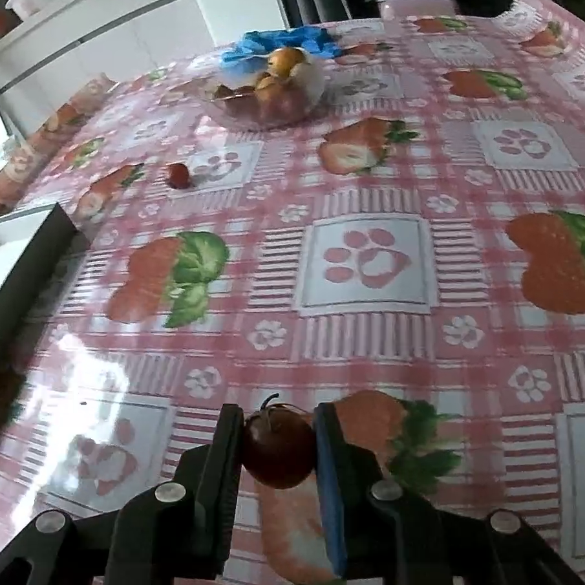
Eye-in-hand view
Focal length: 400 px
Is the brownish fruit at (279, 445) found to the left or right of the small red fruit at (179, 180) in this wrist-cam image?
Right.
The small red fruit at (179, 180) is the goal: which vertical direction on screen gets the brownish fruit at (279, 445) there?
Up.
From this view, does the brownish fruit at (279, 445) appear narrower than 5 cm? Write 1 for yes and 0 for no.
1
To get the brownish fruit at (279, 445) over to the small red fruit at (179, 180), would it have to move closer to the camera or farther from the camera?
Farther.
